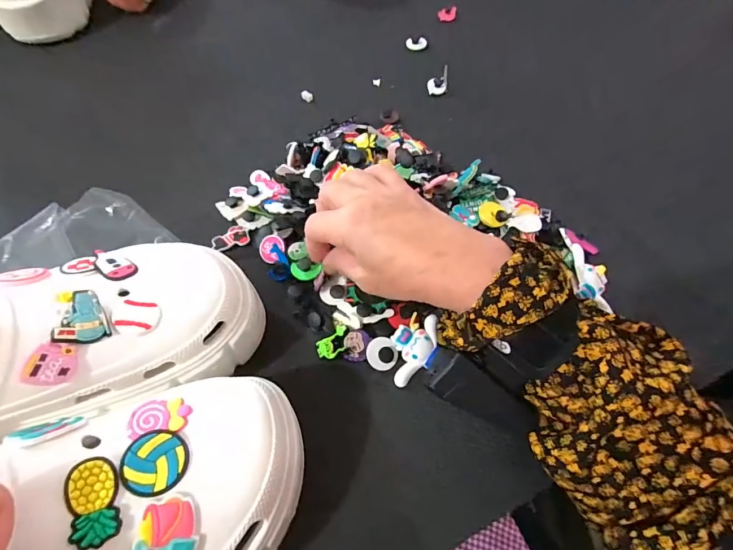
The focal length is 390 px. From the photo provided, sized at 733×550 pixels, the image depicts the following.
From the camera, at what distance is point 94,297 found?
21.5cm

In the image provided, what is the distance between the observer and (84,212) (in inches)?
11.64

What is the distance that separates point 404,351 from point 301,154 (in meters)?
0.211

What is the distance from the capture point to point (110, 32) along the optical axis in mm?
521

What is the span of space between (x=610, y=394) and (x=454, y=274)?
0.103m

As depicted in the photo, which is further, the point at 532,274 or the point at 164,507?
the point at 532,274

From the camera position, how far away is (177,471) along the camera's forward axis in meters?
0.184

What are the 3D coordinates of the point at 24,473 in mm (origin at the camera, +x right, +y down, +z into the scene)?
(-140, 82, 161)

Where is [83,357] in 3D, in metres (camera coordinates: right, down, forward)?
(-0.147, 0.043, 0.204)

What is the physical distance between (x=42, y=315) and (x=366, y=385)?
7.77 inches

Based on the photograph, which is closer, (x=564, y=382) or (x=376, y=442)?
(x=564, y=382)

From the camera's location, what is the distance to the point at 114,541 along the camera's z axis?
0.168 meters

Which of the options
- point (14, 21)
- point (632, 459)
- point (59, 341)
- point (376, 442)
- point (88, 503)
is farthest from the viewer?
point (14, 21)

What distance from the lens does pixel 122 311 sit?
21.8 cm

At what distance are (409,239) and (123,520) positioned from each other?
19.4 centimetres

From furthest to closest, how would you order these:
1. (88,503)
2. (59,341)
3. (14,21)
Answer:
(14,21), (59,341), (88,503)

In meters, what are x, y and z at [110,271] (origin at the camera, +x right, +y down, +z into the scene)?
(-0.153, -0.002, 0.235)

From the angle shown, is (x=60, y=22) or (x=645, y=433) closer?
(x=645, y=433)

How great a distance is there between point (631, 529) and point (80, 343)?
0.320 meters

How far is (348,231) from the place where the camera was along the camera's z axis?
243 millimetres

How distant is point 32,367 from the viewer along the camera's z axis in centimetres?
19.1

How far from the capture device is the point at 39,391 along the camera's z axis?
19.7 cm

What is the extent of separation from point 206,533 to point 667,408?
0.249 meters
